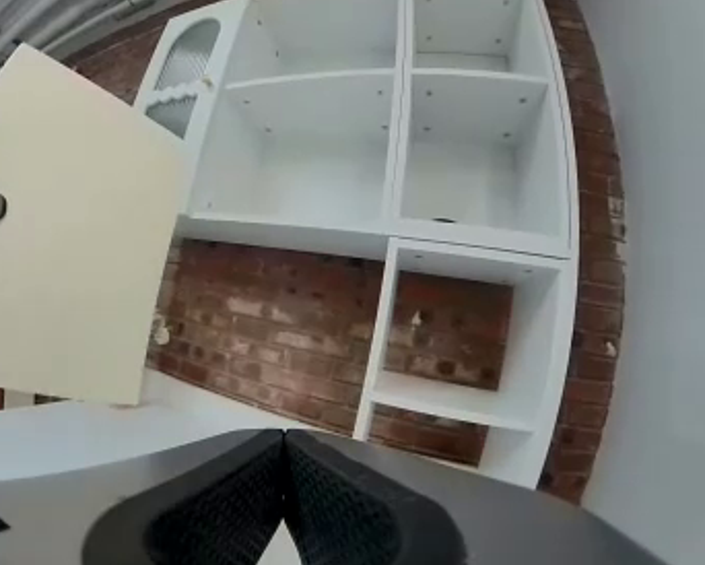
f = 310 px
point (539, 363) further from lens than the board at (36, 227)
Yes.
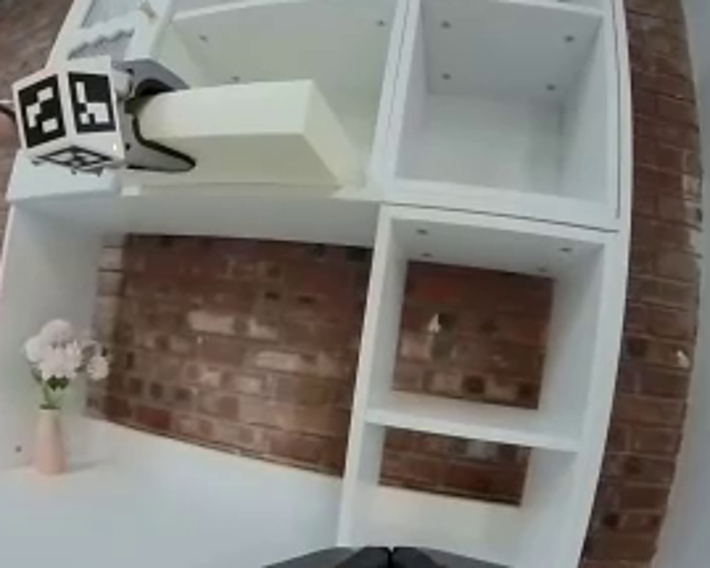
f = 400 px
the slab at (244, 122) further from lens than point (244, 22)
No.
